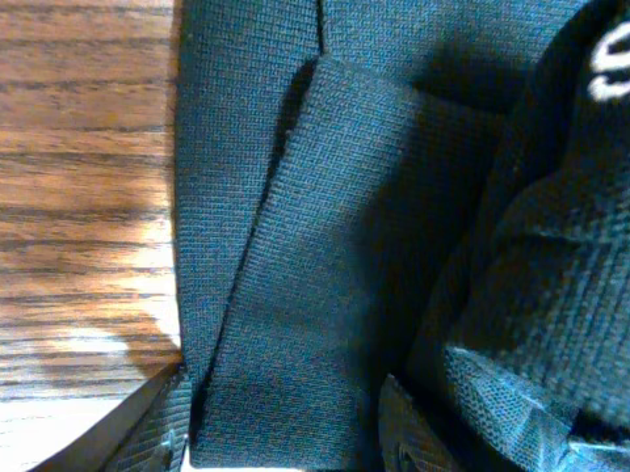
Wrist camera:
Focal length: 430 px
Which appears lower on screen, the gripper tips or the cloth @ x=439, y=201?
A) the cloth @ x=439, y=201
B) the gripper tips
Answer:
B)
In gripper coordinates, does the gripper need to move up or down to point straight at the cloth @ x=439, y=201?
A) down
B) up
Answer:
B)
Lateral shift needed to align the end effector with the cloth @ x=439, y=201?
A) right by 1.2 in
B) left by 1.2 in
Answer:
A)
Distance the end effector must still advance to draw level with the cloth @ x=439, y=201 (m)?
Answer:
0.008 m
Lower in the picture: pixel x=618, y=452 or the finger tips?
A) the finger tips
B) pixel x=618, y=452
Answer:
B)
